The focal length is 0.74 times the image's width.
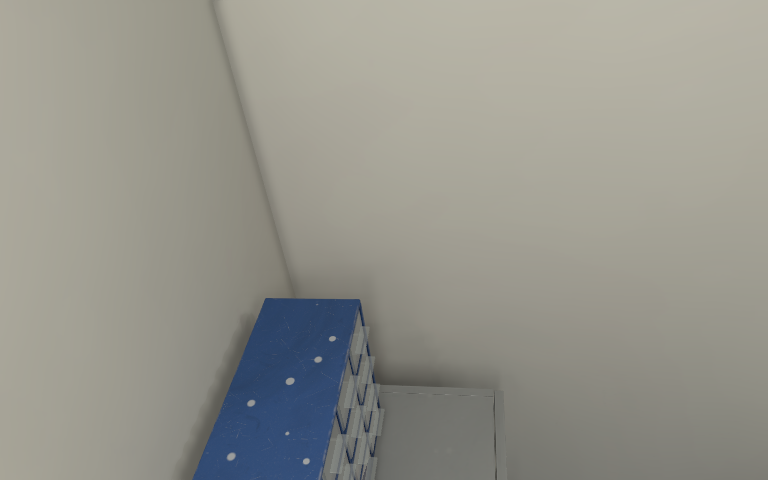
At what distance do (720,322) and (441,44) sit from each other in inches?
29.81

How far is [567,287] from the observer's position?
3.550 ft

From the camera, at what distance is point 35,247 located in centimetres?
49.4

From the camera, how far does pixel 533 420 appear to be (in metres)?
1.356

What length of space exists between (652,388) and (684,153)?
58.3 cm

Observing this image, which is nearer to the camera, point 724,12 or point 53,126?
point 53,126

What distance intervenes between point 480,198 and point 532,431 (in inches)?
27.42

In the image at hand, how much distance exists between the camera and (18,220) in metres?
0.476

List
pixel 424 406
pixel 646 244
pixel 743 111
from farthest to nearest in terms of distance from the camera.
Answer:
pixel 424 406
pixel 646 244
pixel 743 111

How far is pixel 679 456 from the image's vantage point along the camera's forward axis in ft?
4.503

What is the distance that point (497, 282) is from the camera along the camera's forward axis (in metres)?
1.096

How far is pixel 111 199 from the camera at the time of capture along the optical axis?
59.6 centimetres

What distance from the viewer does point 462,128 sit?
35.52 inches

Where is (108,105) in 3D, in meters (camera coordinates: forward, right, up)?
(0.592, -0.285, 0.139)

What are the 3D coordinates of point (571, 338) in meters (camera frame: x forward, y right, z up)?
(1.167, 0.382, -0.201)

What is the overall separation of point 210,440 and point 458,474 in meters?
0.451

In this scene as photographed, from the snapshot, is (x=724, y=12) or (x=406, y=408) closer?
(x=724, y=12)

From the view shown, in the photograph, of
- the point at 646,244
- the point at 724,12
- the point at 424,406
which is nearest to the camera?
the point at 724,12

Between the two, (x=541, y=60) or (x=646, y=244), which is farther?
(x=646, y=244)

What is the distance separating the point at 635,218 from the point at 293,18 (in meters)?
0.639

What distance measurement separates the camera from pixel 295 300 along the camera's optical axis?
926 millimetres

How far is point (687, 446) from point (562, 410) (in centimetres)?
31.6

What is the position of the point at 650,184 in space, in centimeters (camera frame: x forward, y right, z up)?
(92.3, 43.0, 8.9)
